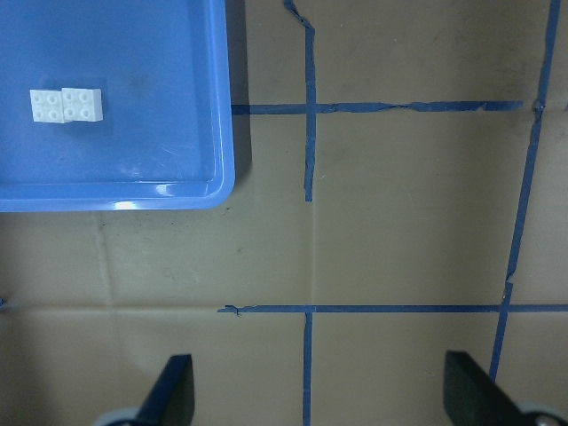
<question>From the tips of the fingers, how far is it to the block near (82, 102)?
1: 567 mm
2: 848 mm
3: 253 mm
4: 378 mm</question>
<answer>4</answer>
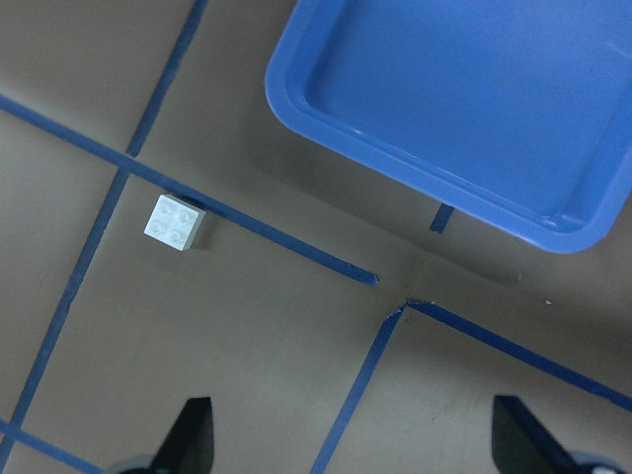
<question>From the tips of the fingers, how far is it to the block?
1: 206 mm
2: 371 mm</question>
<answer>1</answer>
